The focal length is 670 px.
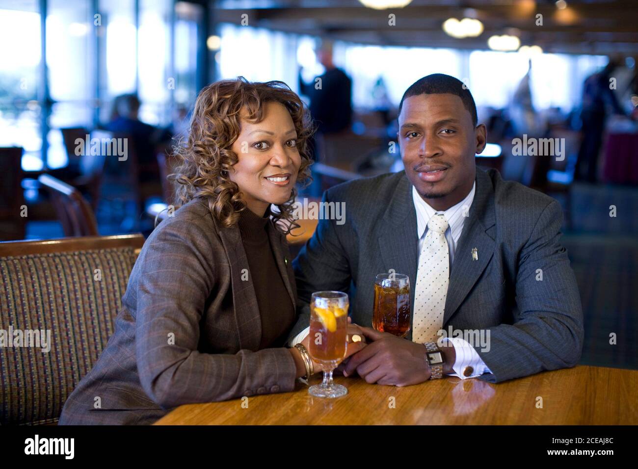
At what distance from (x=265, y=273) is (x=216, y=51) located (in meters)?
9.78

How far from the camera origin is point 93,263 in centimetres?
180

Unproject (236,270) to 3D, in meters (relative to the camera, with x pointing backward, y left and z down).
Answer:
(-1.53, 0.19, 0.08)

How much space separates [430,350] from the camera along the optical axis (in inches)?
57.9

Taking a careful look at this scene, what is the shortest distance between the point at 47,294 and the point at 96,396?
1.07 ft

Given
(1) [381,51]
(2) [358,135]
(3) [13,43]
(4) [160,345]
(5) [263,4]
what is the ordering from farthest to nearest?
(1) [381,51]
(5) [263,4]
(3) [13,43]
(2) [358,135]
(4) [160,345]

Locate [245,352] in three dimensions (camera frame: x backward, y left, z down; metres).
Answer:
(-1.36, 0.15, 0.24)

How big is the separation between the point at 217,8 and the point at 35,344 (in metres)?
10.3

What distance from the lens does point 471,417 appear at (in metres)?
1.25

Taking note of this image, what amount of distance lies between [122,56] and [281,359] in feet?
28.4

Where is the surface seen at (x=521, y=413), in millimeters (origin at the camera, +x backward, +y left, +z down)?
(-1275, -383, 340)

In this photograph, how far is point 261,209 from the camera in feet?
5.65

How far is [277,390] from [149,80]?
30.3 ft

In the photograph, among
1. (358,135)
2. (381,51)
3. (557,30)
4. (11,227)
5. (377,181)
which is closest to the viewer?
(377,181)

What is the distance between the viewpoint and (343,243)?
1.97 m

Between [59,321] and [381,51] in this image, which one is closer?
[59,321]

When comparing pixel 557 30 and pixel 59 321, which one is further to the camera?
pixel 557 30

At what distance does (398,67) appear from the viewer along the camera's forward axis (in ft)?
69.2

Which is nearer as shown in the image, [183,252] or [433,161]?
[183,252]

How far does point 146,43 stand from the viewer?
9680mm

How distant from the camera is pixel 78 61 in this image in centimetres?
846

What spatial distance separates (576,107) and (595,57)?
9.80 metres

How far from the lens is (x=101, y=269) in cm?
180
